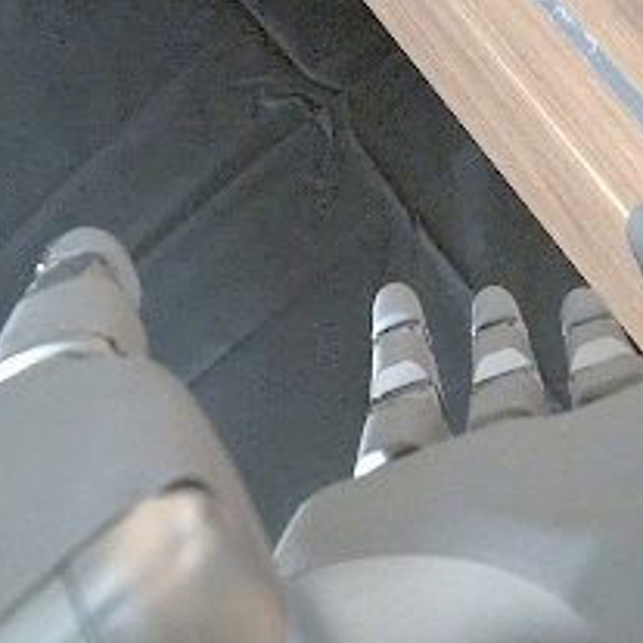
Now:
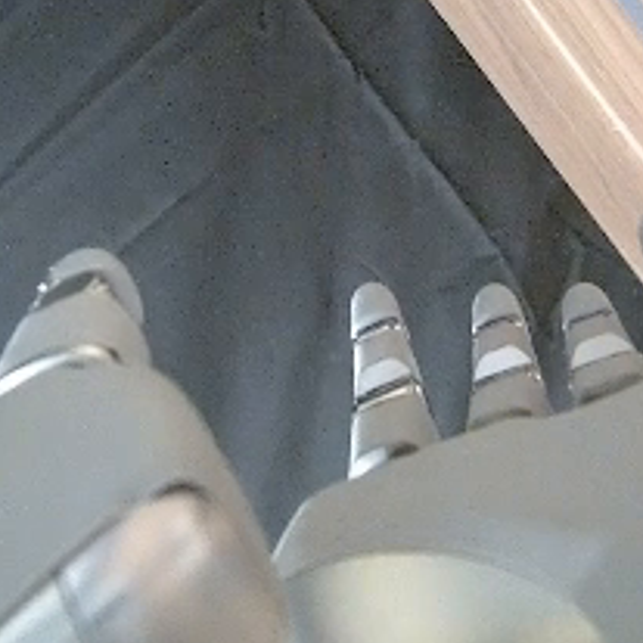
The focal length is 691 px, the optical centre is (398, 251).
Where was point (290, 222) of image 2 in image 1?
[343, 370]
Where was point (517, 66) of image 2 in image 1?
[576, 221]
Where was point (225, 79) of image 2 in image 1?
[283, 227]
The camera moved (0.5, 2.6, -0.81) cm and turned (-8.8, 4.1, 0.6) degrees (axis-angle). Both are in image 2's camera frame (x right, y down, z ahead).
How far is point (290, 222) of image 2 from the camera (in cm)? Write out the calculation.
Match in image 1: (343, 370)
Lens distortion: small, but non-square pixels can throw off triangulation
Depth: about 58.5 cm
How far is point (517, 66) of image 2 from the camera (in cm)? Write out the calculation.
Match in image 1: (576, 221)
Lens distortion: small, but non-square pixels can throw off triangulation
Depth: about 49.0 cm
